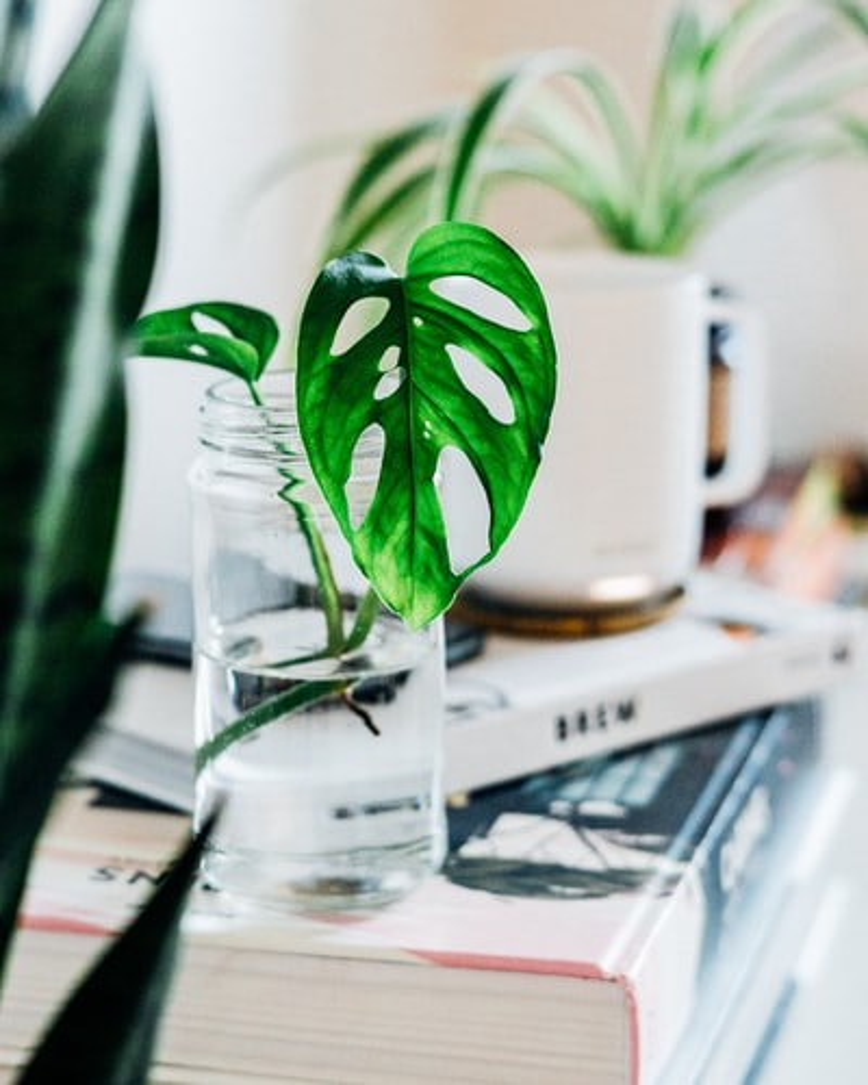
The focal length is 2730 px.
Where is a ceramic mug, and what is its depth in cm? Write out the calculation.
Position in the image: (623, 445)
Edge pixels: (545, 623), (684, 267)
Size in pixels = √((684 - 545)² + (623 - 267)²) = 382 px
Real size ≈ 11.9 cm
Depth = focal length · real size / size in pixels = 2730 · 11.9 / 382 = 85.0 cm
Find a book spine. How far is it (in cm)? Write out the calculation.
Position in the image: (632, 704)
Edge pixels: (445, 751), (858, 652)
Size in pixels = √((858 - 445)² + (751 - 652)²) = 425 px
Real size ≈ 12.3 cm
Depth = focal length · real size / size in pixels = 2730 · 12.3 / 425 = 79.0 cm
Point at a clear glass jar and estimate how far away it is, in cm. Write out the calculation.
Position in the image: (304, 678)
Edge pixels: (239, 383), (348, 903)
Size in pixels = √((348 - 239)² + (903 - 383)²) = 531 px
Real size ≈ 13.2 cm
Depth = focal length · real size / size in pixels = 2730 · 13.2 / 531 = 67.9 cm
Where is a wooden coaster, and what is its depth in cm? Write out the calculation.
Position in the image: (563, 619)
Edge pixels: (450, 615), (680, 604)
Size in pixels = √((680 - 450)² + (615 - 604)²) = 230 px
Real size ≈ 7.2 cm
Depth = focal length · real size / size in pixels = 2730 · 7.2 / 230 = 85.5 cm
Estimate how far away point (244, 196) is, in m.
1.138
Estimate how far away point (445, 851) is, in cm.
70.6
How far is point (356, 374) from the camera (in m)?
0.615
